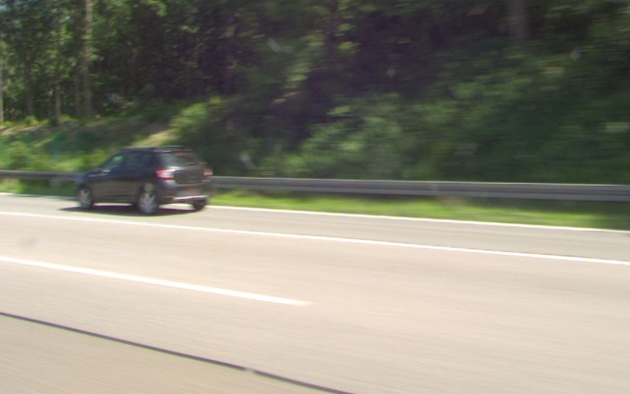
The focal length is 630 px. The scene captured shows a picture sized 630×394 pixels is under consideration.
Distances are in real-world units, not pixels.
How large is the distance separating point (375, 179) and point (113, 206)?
7330 mm

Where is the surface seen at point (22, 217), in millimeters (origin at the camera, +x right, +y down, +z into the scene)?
(-7144, 458, 15709)

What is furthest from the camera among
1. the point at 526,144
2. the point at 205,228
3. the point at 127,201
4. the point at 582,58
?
the point at 582,58

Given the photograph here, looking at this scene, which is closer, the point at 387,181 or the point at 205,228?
the point at 205,228

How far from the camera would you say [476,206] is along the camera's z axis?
16.2 meters

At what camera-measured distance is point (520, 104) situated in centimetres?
1907

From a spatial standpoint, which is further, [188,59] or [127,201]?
[188,59]

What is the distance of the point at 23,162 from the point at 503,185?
23.7 meters

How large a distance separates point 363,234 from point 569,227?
413 cm

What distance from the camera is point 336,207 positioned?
15.7 meters

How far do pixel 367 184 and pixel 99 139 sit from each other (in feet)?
68.6

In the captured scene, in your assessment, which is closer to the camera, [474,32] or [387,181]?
[387,181]

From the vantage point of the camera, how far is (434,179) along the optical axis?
17.7 metres

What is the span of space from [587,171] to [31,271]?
13032 millimetres

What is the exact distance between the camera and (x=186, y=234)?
11978 millimetres

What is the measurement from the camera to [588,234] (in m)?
11.5

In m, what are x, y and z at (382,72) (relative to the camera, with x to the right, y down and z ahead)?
(2.55, -4.46, 23.11)

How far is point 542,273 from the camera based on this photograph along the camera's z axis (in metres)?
7.86

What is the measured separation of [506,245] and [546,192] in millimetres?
3364

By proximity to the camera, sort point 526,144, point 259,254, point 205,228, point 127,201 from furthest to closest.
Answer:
1. point 526,144
2. point 127,201
3. point 205,228
4. point 259,254

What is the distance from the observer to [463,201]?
16.6m

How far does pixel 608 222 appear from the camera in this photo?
12.2 m

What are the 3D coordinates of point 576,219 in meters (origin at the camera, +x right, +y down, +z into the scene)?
(5.39, 0.44, 12.70)
